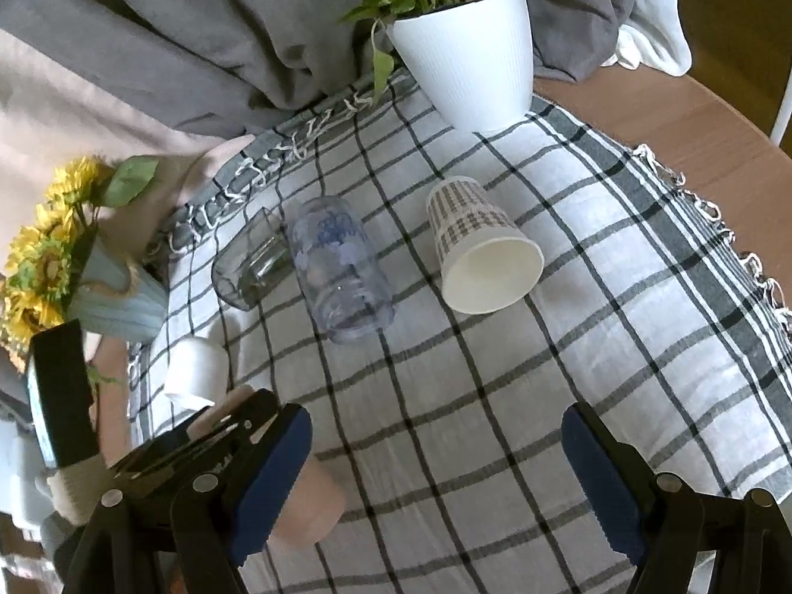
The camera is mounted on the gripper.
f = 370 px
What does the plaid paper cup located at column 480, row 252 measure across?
About 0.062 m
Seen from the camera, which is farther off, the white potted plant located at column 470, row 58 or the plaid paper cup located at column 480, row 252?
The white potted plant
How long do you think the plaid paper cup located at column 480, row 252 is?
About 0.102 m
How far is the plaid paper cup located at column 480, row 252 from the white cup located at column 196, row 368?
About 0.282 m
Work out how far the checked cloth located at column 491, row 376 is from the camera's viewpoint.
About 0.257 m
